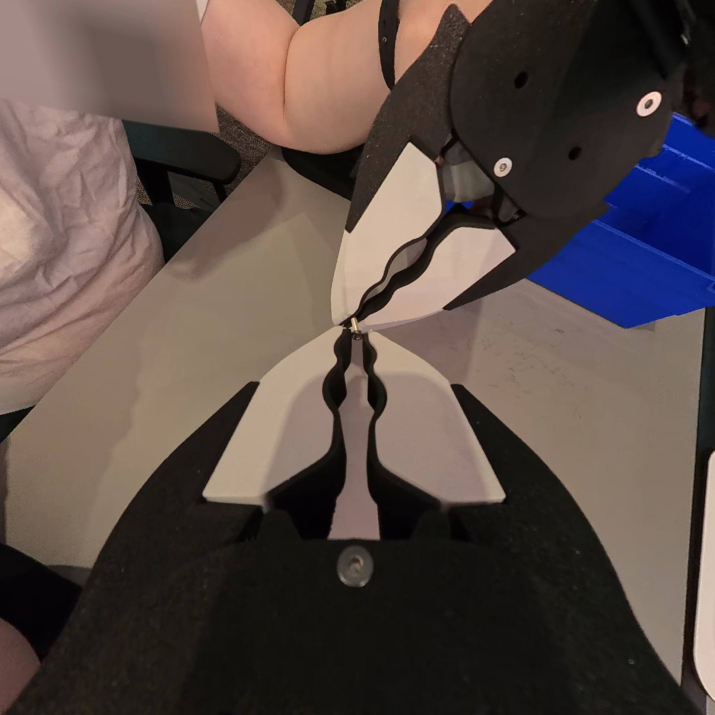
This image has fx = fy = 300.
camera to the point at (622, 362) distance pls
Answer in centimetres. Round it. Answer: Maybe 34 centimetres.
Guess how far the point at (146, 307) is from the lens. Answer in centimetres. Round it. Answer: About 28 centimetres.
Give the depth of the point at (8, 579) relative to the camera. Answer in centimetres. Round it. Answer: The camera is 20 centimetres from the point at (8, 579).
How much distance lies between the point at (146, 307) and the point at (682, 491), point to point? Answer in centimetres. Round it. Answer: I get 56 centimetres.
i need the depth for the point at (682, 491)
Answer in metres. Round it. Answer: Approximately 0.30 metres.
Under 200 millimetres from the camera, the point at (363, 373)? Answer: No.
